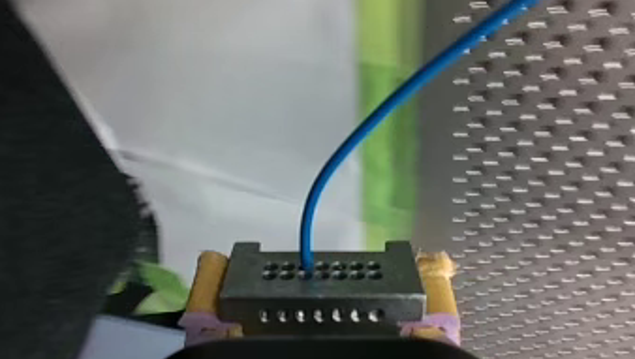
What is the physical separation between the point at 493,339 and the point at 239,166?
0.273m

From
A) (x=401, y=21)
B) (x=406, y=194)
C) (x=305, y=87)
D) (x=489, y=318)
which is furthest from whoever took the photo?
(x=489, y=318)

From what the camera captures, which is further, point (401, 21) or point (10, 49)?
point (10, 49)

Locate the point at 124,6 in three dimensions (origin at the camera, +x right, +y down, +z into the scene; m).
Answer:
(-0.144, -0.129, 0.427)

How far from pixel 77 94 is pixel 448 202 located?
1.188ft

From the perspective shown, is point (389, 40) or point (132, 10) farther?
point (132, 10)

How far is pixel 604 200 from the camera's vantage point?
1.192 feet

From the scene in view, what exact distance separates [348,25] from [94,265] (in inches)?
15.46

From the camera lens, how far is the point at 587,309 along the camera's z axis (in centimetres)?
43.3

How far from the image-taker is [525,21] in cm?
30.9

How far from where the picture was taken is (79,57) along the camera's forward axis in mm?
495

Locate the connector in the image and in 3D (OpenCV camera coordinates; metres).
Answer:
(320,299), at (0.001, 0.024, 0.114)

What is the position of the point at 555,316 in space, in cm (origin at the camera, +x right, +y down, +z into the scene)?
(19.0, 11.0, 45.1)

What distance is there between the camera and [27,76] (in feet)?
1.708

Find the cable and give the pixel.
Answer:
[357, 140]

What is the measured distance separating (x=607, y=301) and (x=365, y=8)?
278 millimetres

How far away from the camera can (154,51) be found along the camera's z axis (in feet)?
1.455

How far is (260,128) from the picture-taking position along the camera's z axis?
451mm

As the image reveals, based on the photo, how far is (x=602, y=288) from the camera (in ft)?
1.355
